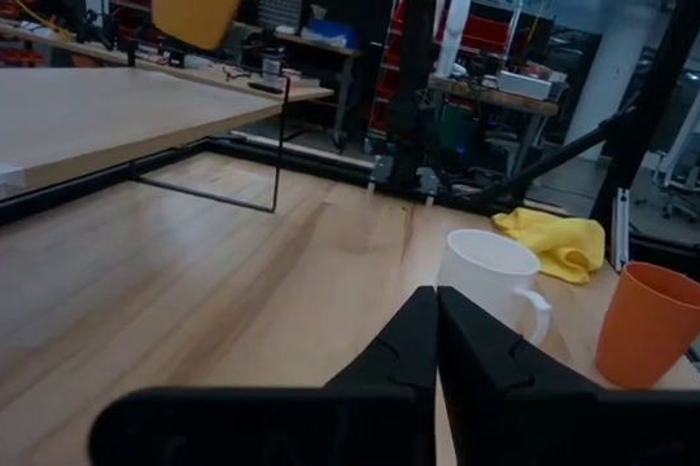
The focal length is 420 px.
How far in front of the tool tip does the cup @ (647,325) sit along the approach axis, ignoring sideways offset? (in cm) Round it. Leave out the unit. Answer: 22
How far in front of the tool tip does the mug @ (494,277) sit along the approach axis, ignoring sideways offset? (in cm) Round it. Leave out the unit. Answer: 22
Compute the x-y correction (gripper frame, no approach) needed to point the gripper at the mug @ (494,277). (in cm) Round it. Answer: 7 right / 10 down
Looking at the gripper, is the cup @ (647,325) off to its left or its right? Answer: right
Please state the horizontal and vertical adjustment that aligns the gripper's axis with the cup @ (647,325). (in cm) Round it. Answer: 20 right / 14 down
